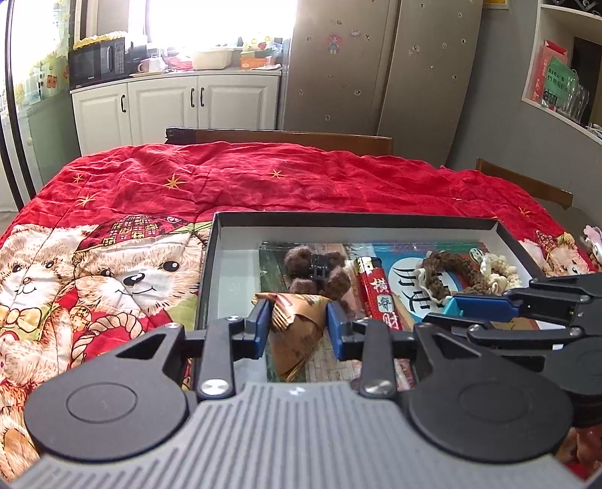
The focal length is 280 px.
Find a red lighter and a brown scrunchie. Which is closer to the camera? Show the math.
Red lighter: at (376, 296), depth ~ 20.0 cm
Brown scrunchie: at (447, 271), depth ~ 24.3 cm
Depths: 20.0 < 24.3
Answer: red lighter
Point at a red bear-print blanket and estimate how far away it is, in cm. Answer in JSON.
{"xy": [263, 180], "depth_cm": 34.0}
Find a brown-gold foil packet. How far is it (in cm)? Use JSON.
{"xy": [297, 320], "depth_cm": 13.4}
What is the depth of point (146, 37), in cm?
131.1
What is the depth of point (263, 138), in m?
0.526
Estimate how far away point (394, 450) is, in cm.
3.8
